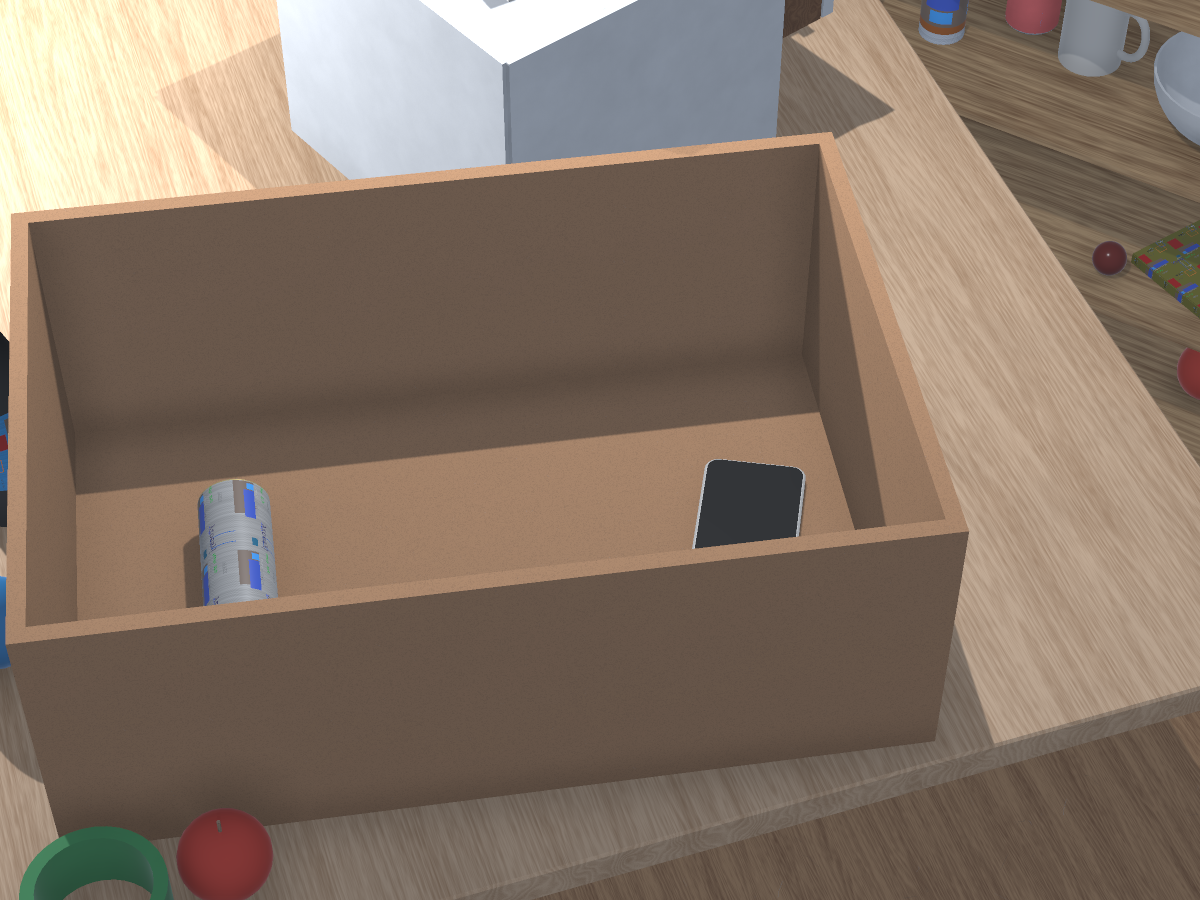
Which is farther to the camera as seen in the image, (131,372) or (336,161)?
(336,161)

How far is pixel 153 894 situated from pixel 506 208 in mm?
565

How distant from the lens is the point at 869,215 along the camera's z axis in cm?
210.0

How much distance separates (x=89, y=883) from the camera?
163.9 centimetres

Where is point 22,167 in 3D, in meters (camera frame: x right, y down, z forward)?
(-0.501, -0.245, 2.143)

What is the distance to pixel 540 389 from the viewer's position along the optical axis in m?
1.952

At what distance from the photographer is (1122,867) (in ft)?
9.011

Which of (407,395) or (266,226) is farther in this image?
(407,395)

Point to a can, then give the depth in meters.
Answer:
(236, 543), 1.770 meters

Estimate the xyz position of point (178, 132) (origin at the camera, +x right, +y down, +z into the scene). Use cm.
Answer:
(-37.1, -27.9, 217.6)

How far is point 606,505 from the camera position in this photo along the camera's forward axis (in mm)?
1867

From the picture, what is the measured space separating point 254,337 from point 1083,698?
670mm

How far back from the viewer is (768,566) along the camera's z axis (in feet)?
5.099

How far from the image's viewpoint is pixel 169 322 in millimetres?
1851

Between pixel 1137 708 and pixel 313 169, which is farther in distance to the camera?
pixel 313 169

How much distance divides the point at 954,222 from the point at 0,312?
0.797 metres

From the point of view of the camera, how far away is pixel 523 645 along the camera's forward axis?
1.574 meters

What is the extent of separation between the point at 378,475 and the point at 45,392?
0.884 feet
